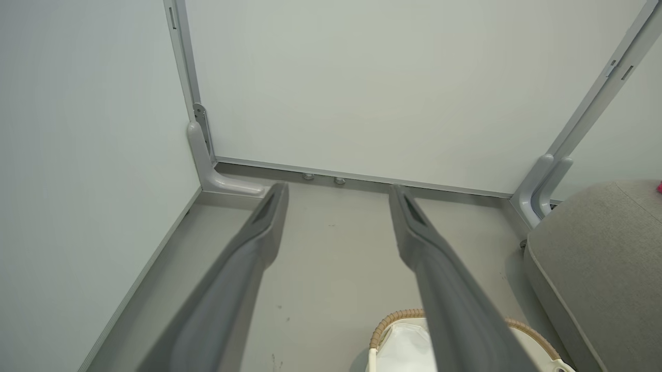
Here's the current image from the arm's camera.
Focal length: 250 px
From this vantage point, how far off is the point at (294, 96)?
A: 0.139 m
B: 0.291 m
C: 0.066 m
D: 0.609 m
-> D
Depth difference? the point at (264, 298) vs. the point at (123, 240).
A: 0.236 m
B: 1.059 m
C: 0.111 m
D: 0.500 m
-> C
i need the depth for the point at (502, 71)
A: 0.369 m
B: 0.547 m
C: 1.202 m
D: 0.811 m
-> B
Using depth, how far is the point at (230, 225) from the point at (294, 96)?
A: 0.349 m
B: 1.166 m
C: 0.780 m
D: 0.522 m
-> A
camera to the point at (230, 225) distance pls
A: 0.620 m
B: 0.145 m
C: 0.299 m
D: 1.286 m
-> A
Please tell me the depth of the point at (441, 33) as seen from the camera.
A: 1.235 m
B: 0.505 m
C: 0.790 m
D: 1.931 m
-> B
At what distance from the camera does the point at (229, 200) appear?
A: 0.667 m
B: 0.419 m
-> A
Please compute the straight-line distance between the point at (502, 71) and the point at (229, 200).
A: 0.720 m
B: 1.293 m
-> A
